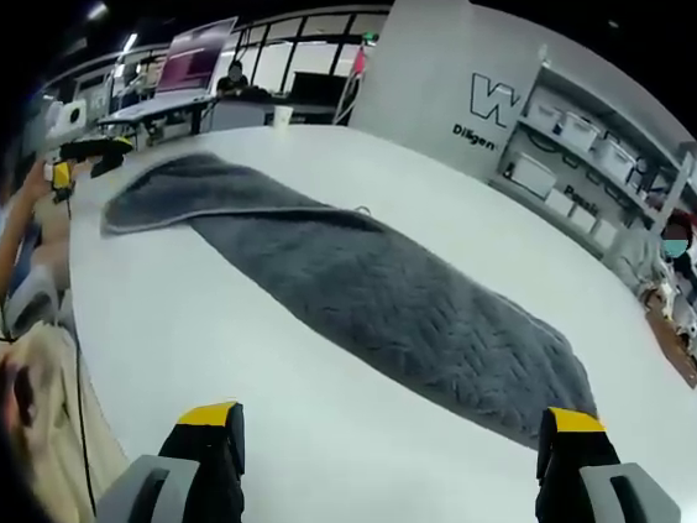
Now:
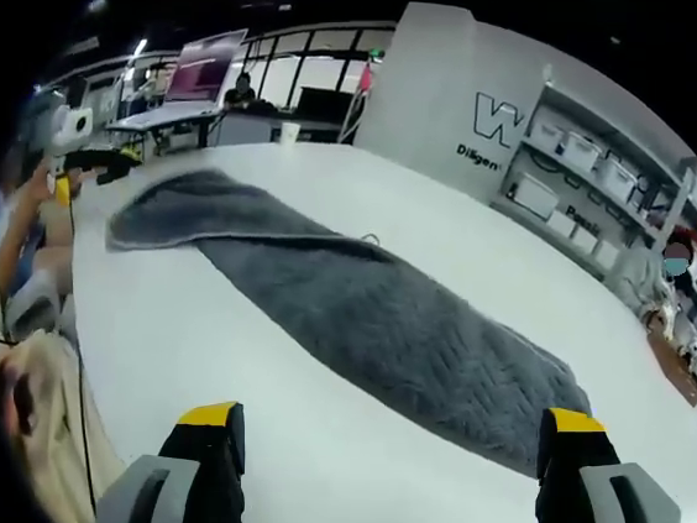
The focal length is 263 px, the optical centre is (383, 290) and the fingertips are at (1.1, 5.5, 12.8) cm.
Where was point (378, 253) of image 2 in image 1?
[369, 223]
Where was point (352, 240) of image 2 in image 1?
[344, 211]
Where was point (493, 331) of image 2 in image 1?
[485, 298]
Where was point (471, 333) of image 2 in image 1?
[461, 297]
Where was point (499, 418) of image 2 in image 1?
[491, 381]
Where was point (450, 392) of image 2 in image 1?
[439, 354]
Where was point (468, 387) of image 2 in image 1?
[458, 350]
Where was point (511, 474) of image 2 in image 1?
[504, 442]
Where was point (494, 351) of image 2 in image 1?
[486, 316]
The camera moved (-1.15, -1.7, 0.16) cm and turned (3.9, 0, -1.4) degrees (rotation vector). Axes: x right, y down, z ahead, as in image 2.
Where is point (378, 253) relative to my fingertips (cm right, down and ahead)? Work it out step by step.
Same point in image 1: (369, 223)
Lens distortion: too large to triangulate
Estimated depth ~ 32.6 cm
Right of the camera = (x - centre x) * depth / focal length = (378 - 383) * 32.6 / 263 = -0.6 cm
Down from the camera = (y - centre y) * depth / focal length = (253 - 290) * 32.6 / 263 = -4.6 cm
Offset = (right, down, depth) - fingertips = (-0.6, -4.6, 32.6) - (1.1, 5.5, 12.8) = (-1.7, -10.1, 19.8) cm
Would the fingertips close on that exact spot? no
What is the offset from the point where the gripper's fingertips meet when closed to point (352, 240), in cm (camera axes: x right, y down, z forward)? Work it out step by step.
Same point in image 1: (344, 211)
Lens distortion: too large to triangulate
Estimated depth ~ 32.4 cm
Right of the camera = (x - centre x) * depth / focal length = (352 - 383) * 32.4 / 263 = -3.8 cm
Down from the camera = (y - centre y) * depth / focal length = (240 - 290) * 32.4 / 263 = -6.2 cm
Offset = (right, down, depth) - fingertips = (-3.8, -6.2, 32.4) - (1.1, 5.5, 12.8) = (-4.9, -11.7, 19.6) cm
Would the fingertips close on that exact spot? no
